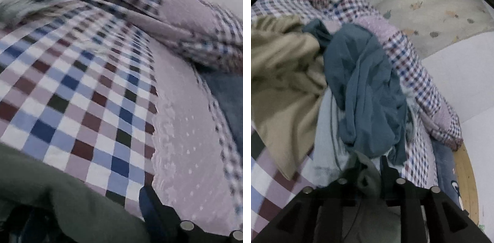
the surface at (237, 142)/the surface at (214, 156) farther from lens: The surface at (237, 142)
distance from camera to the checked bed at (52, 99): 219 millimetres
camera depth of the surface at (145, 237): 82 millimetres
the surface at (33, 126) camera depth: 181 millimetres
the surface at (138, 36) camera range: 622 millimetres
the surface at (148, 133) vs the surface at (78, 229) closest: The surface at (78, 229)
